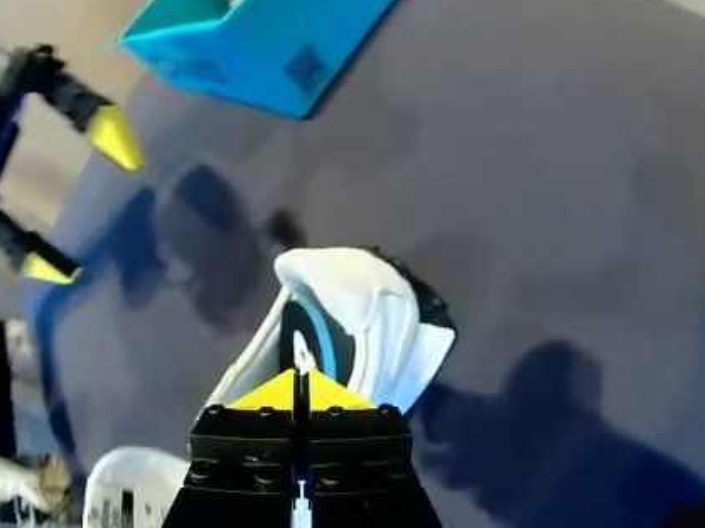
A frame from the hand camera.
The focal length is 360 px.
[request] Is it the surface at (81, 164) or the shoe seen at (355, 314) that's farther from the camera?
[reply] The surface at (81, 164).
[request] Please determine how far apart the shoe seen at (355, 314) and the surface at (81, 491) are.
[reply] Around 55.1 centimeters.
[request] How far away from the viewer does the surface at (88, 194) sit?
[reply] Around 56.0 centimeters.
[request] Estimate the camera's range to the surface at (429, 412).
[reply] Around 22.1 centimeters.
